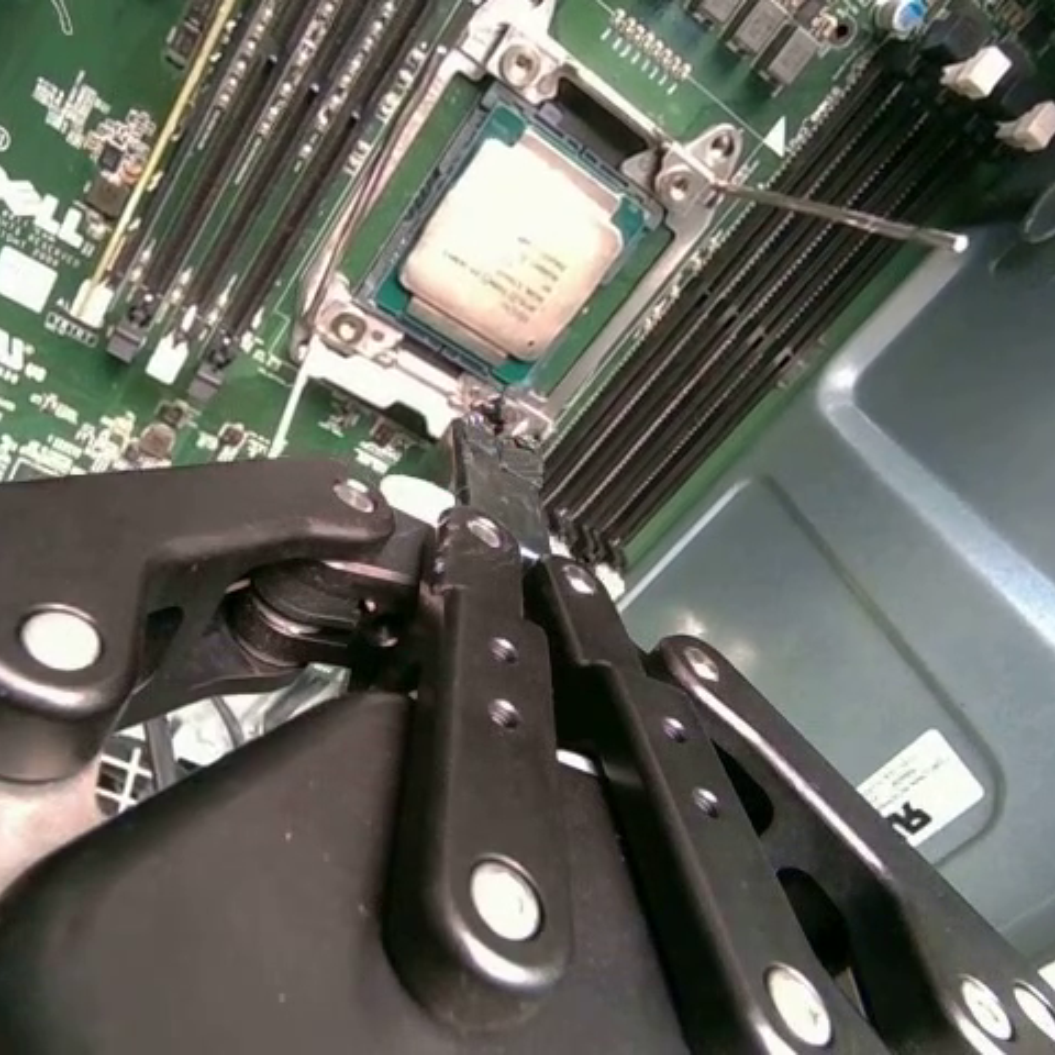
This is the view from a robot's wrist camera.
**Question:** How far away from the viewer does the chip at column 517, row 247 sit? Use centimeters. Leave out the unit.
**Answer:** 20

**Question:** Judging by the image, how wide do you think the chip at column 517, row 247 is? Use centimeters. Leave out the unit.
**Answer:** 4

